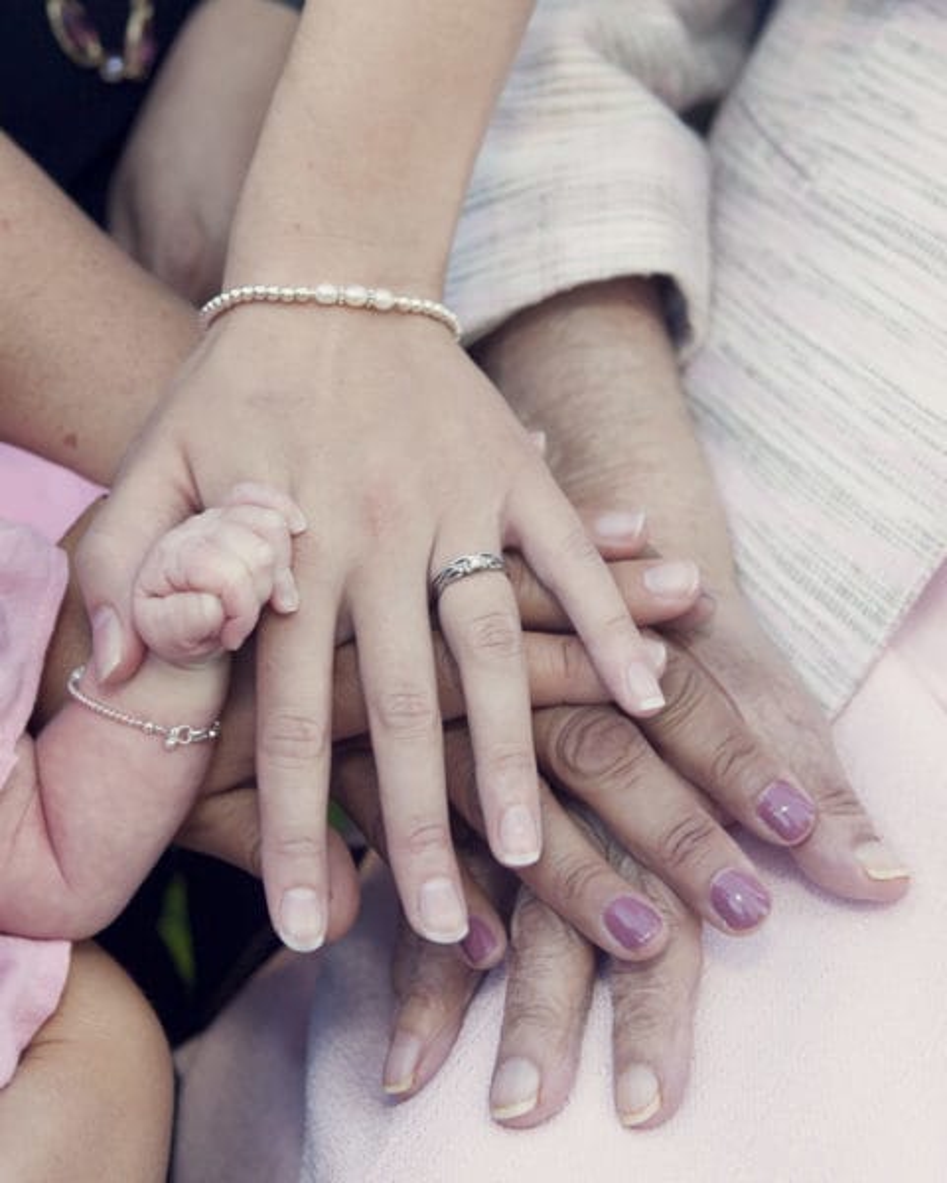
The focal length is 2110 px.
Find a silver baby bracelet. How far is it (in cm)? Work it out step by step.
Pixel: (143, 724)
Endpoints: (66, 687), (216, 738)
Apparent span = sqrt((216 - 66)^2 + (738 - 687)^2) = 158 px
True span ≈ 3.7 cm
Distance = focal length * true span / apparent span = 2110 * 3.7 / 158 = 49.4 cm
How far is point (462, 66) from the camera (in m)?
0.545
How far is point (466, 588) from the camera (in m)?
0.496
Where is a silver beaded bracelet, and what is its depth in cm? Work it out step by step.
Pixel: (332, 302)
Endpoints: (208, 300), (448, 308)
Apparent span = sqrt((448 - 208)^2 + (308 - 300)^2) = 240 px
True span ≈ 6.0 cm
Distance = focal length * true span / apparent span = 2110 * 6.0 / 240 = 52.8 cm
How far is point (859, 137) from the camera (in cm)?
57.0
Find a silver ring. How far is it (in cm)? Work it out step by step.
Pixel: (466, 570)
Endpoints: (431, 584), (502, 556)
Apparent span = sqrt((502 - 431)^2 + (584 - 556)^2) = 76 px
True span ≈ 1.8 cm
Distance = focal length * true span / apparent span = 2110 * 1.8 / 76 = 50.0 cm
